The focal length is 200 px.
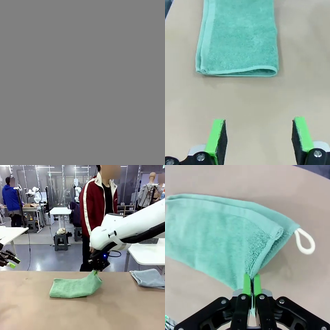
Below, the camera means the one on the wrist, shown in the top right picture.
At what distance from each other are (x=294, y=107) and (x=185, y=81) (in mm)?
222

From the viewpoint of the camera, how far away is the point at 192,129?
1.145ft

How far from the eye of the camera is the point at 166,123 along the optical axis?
355mm

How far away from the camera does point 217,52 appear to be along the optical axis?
433mm

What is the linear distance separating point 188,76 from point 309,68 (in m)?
0.254

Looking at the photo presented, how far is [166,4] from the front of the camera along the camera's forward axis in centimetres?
127.9

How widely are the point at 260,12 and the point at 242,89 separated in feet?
0.698

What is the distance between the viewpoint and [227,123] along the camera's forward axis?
0.355 meters

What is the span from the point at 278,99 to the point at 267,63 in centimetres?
8.0

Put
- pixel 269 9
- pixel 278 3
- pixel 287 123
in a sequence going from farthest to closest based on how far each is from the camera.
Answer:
pixel 278 3, pixel 269 9, pixel 287 123

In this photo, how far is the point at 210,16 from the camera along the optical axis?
0.486 metres

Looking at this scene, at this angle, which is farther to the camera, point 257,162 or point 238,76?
point 238,76

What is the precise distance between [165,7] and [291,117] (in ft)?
4.123

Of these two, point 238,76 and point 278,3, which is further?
point 278,3

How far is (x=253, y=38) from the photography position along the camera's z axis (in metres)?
0.447

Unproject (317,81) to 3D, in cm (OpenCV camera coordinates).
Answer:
(14.4, -0.1, 39.9)

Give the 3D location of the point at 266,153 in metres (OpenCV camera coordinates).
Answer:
(0.030, 0.120, 0.326)

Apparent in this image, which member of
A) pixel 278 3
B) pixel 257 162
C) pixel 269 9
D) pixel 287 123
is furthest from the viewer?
pixel 278 3

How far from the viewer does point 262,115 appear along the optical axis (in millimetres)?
364

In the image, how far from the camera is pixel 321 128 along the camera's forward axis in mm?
347

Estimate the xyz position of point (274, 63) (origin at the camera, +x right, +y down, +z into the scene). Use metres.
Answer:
(0.053, -0.039, 0.405)

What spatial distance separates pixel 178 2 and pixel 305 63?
40.5 cm

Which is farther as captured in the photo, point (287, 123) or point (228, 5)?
point (228, 5)
